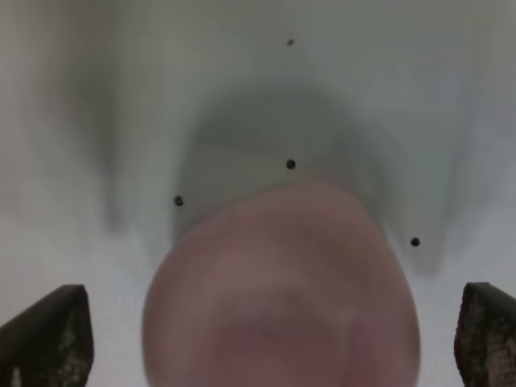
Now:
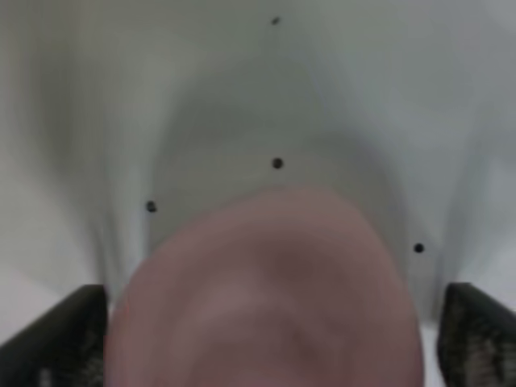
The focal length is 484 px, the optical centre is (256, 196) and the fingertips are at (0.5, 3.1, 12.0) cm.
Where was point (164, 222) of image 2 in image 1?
[191, 213]
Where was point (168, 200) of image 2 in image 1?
[193, 195]
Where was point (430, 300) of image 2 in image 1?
[424, 286]
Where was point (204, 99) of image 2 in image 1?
[227, 108]
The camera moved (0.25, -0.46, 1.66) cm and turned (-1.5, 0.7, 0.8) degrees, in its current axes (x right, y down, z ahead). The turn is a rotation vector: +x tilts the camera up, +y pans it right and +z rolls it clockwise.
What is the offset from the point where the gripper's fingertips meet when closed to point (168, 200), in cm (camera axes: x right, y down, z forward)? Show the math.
In image 1: (193, 195)
Lens distortion: small
Corrected for the turn = (193, 195) rotated by (1.5, -0.7, -0.8) degrees = (187, 183)
Parallax in x = 187 - 168 = 19 px
Pixels from centre = 187 - 256 = -69 px
Depth = (focal length × move right - pixels from centre × move ahead) / parallax = (484 × 0.25 - (-69) × 1.66) / 19 = (121 - (-114.54)) / 19 = 235.54 / 19 = 12.4 cm
Right of the camera = (x - centre x) × depth / focal length = (168 - 256) × 12.4 / 484 = -2.3 cm
Down from the camera = (y - centre y) × depth / focal length = (200 - 196) × 12.4 / 484 = 0.1 cm
From the fingertips = (right, down, depth) - fingertips = (-2.3, 0.1, 12.4) - (0.5, 3.1, 12.0) = (-2.8, -3.0, 0.4) cm
Between the fingers? no
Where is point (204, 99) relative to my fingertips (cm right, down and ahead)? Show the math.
In image 1: (227, 108)
Lens distortion: small
Corrected for the turn = (227, 108) rotated by (1.5, -0.7, -0.8) degrees = (220, 95)
Parallax in x = 220 - 204 = 16 px
Pixels from centre = 220 - 256 = -36 px
Depth = (focal length × move right - pixels from centre × move ahead) / parallax = (484 × 0.25 - (-36) × 1.66) / 16 = (121 - (-59.76)) / 16 = 180.76 / 16 = 11.3 cm
Right of the camera = (x - centre x) × depth / focal length = (204 - 256) × 11.3 / 484 = -1.2 cm
Down from the camera = (y - centre y) × depth / focal length = (99 - 196) × 11.3 / 484 = -2.3 cm
From the fingertips = (right, down, depth) - fingertips = (-1.2, -2.3, 11.3) - (0.5, 3.1, 12.0) = (-1.7, -5.4, -0.7) cm
Between the fingers? no
